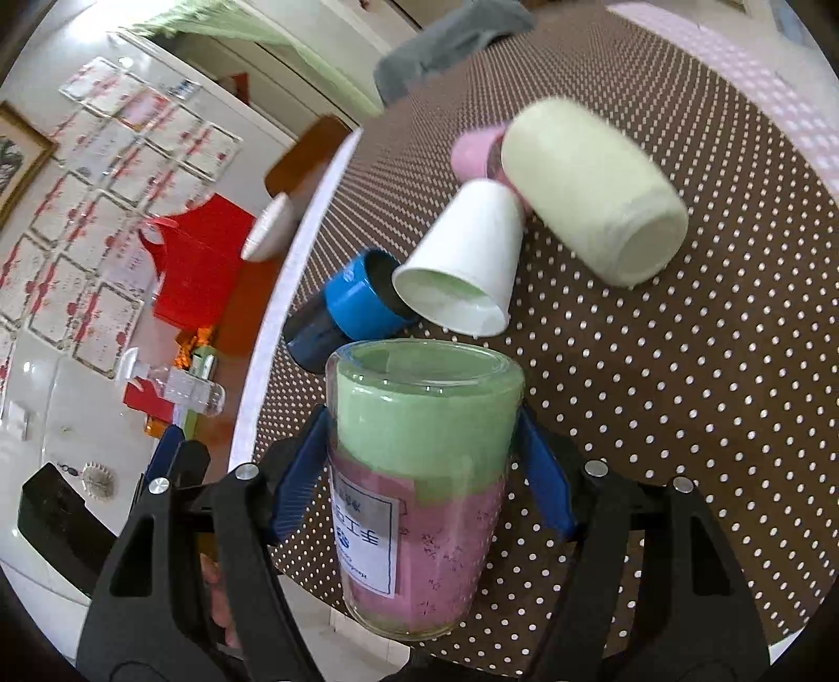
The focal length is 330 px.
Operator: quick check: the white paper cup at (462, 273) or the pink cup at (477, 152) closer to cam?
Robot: The nearer one is the white paper cup.
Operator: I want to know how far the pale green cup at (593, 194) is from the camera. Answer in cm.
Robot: The depth is 12.5 cm.
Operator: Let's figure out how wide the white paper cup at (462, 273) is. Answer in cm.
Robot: Best guess: 6.1 cm.
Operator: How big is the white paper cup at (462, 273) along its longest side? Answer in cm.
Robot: Around 9.8 cm long.
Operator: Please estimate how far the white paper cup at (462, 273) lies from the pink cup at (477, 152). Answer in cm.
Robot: About 11.0 cm.
